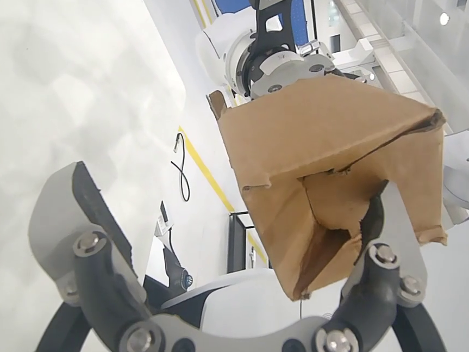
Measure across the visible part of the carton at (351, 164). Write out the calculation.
Actual size ≈ 8.0 cm
Endpoints: (244, 201), (443, 133)
Apparent size = sqrt((443 - 244)^2 + (201 - 133)^2) = 210 px
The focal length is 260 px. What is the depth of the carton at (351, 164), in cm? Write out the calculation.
Distance = focal length * actual size / apparent size = 260 * 8.0 / 210 = 9.9 cm
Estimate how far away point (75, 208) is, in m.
0.08
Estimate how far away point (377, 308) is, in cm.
6.5
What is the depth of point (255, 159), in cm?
10.9
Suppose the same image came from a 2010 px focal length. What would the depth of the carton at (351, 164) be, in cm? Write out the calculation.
Distance = focal length * actual size / apparent size = 2010 * 8.0 / 210 = 76.6 cm
